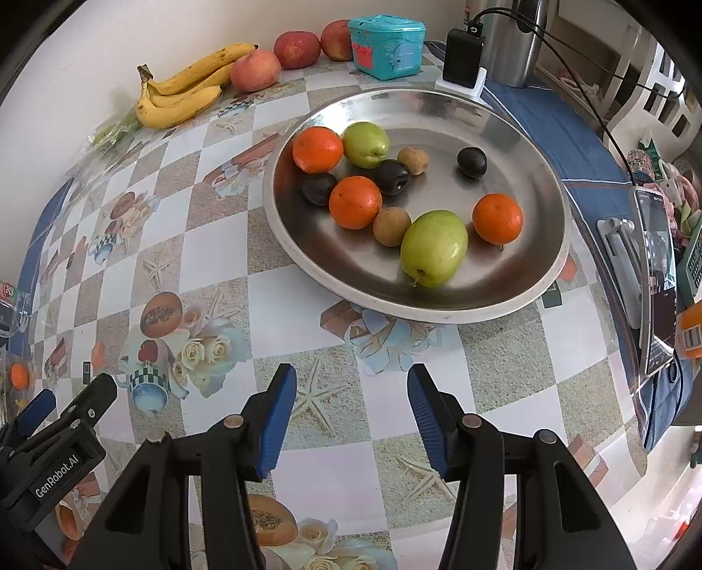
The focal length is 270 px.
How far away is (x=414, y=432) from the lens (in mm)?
141

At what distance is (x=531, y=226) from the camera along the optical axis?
168 mm

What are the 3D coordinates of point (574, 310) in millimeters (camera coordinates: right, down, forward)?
(170, 7, 151)

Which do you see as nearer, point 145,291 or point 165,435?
point 165,435

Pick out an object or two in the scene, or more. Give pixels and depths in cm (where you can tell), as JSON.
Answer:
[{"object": "round metal plate", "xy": [518, 131], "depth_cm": 17.1}, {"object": "stand", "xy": [656, 272]}]

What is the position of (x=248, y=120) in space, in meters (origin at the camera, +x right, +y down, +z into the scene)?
(-0.120, -0.213, 0.248)

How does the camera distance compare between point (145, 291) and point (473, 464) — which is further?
point (145, 291)

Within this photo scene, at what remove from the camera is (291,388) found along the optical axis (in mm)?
109

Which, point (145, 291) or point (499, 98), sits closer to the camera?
point (145, 291)

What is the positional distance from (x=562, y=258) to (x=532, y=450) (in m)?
0.13

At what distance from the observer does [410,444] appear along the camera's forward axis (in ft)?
0.46

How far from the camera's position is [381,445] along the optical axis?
0.462 ft

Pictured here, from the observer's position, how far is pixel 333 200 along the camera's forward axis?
16.8 cm

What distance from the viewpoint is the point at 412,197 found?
0.630ft

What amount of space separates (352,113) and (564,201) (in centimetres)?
19.8

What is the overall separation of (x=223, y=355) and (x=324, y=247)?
3.98 inches

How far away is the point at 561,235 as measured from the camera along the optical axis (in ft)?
0.46

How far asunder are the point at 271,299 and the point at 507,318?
15.9cm
